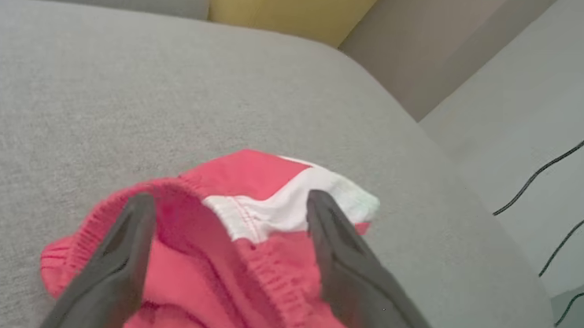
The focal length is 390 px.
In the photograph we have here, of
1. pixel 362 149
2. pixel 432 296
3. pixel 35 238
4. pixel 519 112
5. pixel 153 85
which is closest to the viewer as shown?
pixel 35 238

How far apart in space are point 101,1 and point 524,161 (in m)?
0.782

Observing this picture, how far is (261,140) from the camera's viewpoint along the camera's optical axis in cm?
33.1

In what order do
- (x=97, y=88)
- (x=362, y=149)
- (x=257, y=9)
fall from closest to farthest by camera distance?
(x=97, y=88), (x=362, y=149), (x=257, y=9)

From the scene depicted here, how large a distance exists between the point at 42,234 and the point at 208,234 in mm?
91

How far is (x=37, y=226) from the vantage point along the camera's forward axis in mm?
170

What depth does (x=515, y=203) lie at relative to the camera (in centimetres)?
80.5

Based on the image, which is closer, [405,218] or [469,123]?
[405,218]

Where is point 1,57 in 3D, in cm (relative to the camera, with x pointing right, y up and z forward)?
(-19.0, 7.1, 22.5)

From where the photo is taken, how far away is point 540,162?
773 millimetres

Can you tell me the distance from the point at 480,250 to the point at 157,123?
390mm

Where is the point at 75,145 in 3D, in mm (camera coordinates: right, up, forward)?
(-129, 12, 213)

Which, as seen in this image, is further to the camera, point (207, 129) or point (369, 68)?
point (369, 68)

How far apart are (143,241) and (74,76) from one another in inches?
8.60

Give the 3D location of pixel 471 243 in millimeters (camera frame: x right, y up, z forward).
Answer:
(202, -91, 469)

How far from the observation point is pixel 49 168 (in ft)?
0.634

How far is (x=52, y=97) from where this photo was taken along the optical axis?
0.743 feet

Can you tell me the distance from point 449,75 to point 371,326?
0.833 metres

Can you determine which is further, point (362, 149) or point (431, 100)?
point (431, 100)

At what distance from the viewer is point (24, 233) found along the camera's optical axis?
16.4 centimetres

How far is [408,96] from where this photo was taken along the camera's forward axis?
0.837 metres

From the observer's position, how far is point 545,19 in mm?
754
